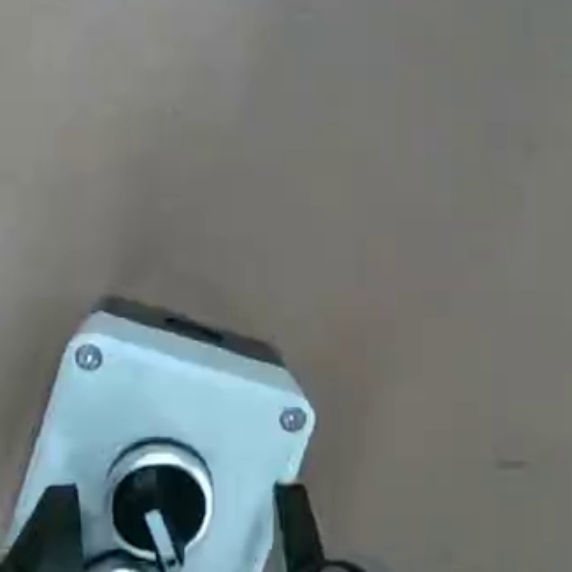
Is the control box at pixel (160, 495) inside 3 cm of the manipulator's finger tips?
Yes
